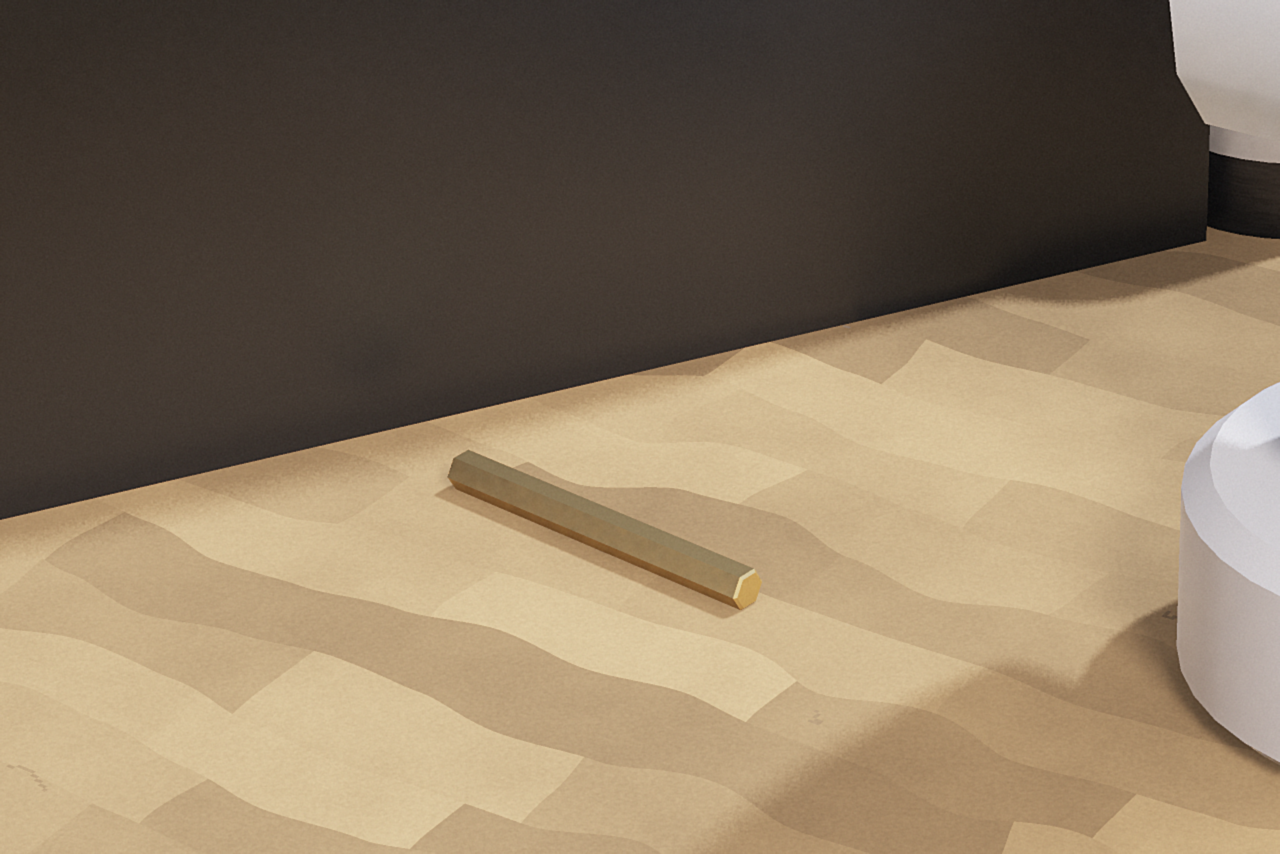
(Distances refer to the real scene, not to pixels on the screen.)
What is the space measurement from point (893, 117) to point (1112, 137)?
44mm

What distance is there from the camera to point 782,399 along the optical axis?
724mm

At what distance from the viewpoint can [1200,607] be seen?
623 millimetres

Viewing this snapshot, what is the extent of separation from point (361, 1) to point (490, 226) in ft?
0.157

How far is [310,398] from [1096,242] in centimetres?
14.6

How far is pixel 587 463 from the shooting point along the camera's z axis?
707mm

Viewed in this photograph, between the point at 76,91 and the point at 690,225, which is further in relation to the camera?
the point at 690,225

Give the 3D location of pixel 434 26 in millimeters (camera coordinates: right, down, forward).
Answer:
(-33, -64, 690)

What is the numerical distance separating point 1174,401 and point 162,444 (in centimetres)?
16.7

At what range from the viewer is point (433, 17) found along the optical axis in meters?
0.689

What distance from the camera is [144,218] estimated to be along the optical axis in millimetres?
684

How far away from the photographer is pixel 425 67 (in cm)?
69.2

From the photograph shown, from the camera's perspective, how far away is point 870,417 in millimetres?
717

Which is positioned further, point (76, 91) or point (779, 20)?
point (779, 20)

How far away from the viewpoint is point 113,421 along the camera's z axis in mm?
698

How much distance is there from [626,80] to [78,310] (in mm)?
97

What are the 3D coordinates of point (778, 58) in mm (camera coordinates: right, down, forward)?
(23, -61, 718)

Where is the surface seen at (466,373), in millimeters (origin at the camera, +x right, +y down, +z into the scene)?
(-29, -9, 721)

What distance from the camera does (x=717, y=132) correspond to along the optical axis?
2.360 ft

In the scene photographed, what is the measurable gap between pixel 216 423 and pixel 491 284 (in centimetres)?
5.1
